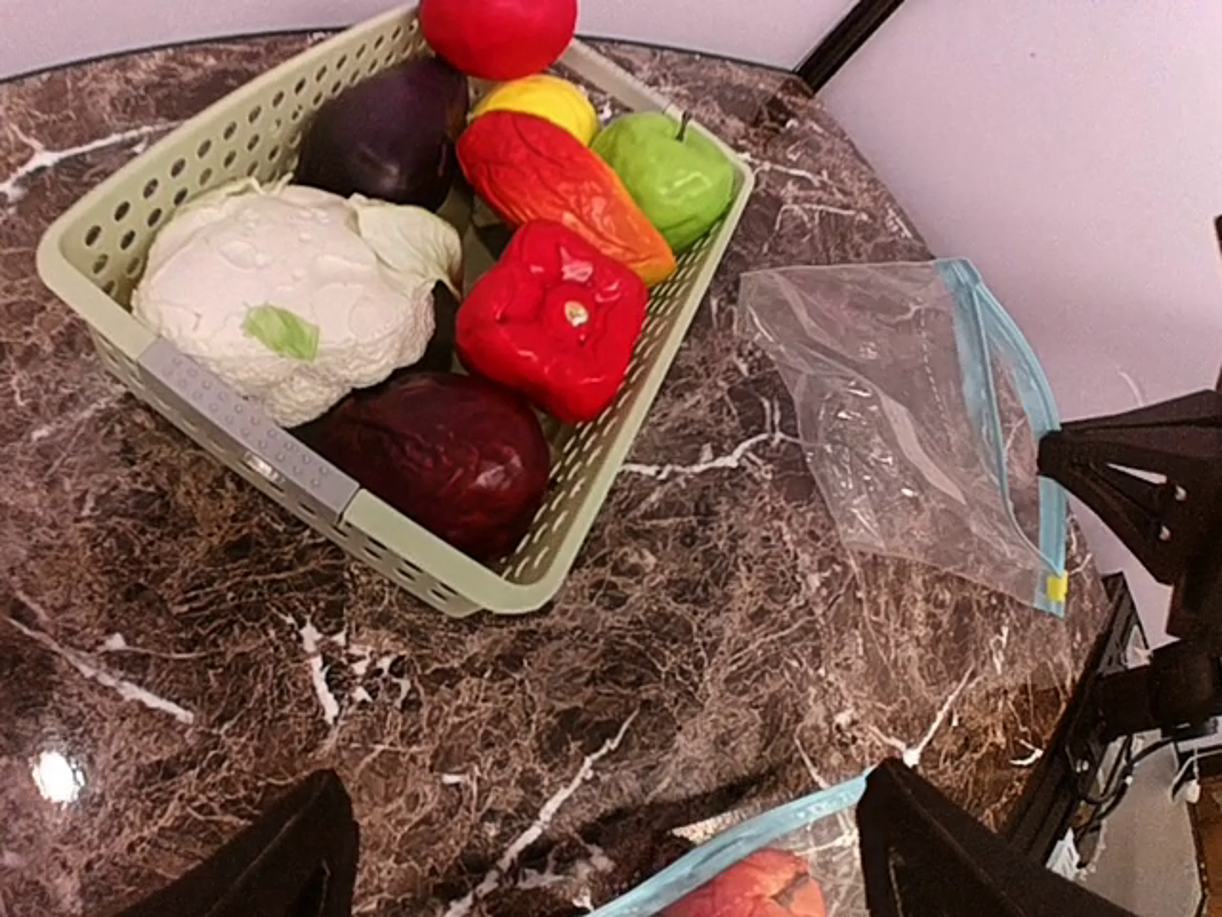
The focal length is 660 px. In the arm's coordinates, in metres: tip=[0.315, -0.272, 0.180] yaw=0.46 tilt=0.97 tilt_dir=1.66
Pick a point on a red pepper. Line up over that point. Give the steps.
Red pepper: at (548, 323)
Going straight down, the gripper lands at: (408, 777)
Gap right in the image ≈ 0.021 m
Gap up in the image ≈ 0.158 m
Image right, in the arm's axes = (cos(yaw), sin(yaw)) = (cos(0.46), sin(0.46)) = (0.896, 0.444)
Image up, in the arm's axes = (-sin(yaw), cos(yaw)) = (-0.444, 0.896)
Move = gap right × image right + gap up × image up = 0.021 × (0.896, 0.444) + 0.158 × (-0.444, 0.896) = (-0.051, 0.151) m
New position = tip + move = (0.315, -0.272) + (-0.051, 0.151) = (0.264, -0.121) m
Distance to move = √((-0.051)² + 0.151²) = 0.159 m
Already lined up (within 0.02 m)? 0.159 ≥ 0.02, so no
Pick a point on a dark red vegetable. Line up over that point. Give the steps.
Dark red vegetable: at (379, 142)
Going straight down, the gripper lands at: (408, 777)
Gap right in the image ≈ -0.059 m
Gap up in the image ≈ 0.240 m
Image right, in the arm's axes = (cos(yaw), sin(yaw)) = (cos(0.46), sin(0.46)) = (0.896, 0.444)
Image up, in the arm's axes = (-sin(yaw), cos(yaw)) = (-0.444, 0.896)
Move = gap right × image right + gap up × image up = -0.059 × (0.896, 0.444) + 0.240 × (-0.444, 0.896) = (-0.159, 0.189) m
New position = tip + move = (0.315, -0.272) + (-0.159, 0.189) = (0.156, -0.083) m
Distance to move = √((-0.159)² + 0.189²) = 0.247 m
Already lined up (within 0.02 m)? 0.247 ≥ 0.02, so no
